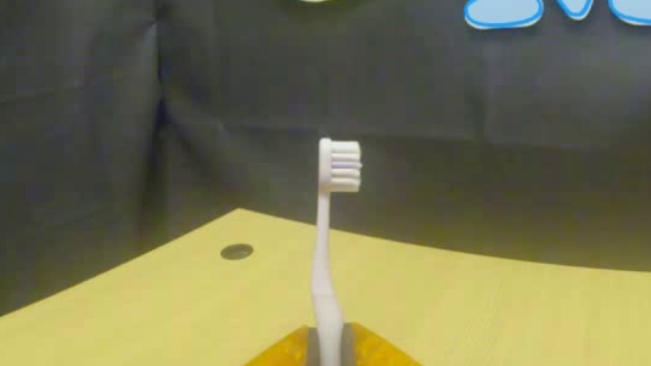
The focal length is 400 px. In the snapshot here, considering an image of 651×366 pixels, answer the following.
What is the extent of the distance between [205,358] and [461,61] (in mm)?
536

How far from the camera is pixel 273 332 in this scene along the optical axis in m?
0.412

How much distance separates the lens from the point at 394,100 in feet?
1.930

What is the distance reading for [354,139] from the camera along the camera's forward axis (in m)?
0.655

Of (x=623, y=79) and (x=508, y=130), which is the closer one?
(x=623, y=79)

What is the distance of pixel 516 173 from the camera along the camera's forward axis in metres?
0.498

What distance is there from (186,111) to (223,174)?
0.194 m

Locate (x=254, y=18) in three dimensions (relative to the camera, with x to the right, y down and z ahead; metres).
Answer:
(-0.140, -0.365, 0.698)

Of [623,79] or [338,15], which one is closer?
[623,79]

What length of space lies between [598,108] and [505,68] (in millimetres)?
140

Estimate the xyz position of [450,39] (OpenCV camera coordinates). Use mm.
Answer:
(178, -229, 500)

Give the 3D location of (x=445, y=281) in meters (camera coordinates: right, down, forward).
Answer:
(0.156, 0.147, 0.479)

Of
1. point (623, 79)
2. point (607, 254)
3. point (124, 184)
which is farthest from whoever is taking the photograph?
point (124, 184)

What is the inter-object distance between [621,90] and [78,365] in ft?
2.455

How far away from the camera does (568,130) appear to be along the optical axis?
0.431 meters

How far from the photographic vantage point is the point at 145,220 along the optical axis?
933mm

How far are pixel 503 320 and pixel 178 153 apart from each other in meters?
0.820

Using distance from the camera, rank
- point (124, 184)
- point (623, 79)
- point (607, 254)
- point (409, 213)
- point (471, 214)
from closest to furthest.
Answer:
point (623, 79)
point (607, 254)
point (471, 214)
point (409, 213)
point (124, 184)

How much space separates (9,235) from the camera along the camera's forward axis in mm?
692

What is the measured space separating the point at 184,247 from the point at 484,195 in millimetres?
507

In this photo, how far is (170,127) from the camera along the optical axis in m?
0.908

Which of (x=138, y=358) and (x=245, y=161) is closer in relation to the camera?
(x=138, y=358)

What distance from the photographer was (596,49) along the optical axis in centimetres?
36.9
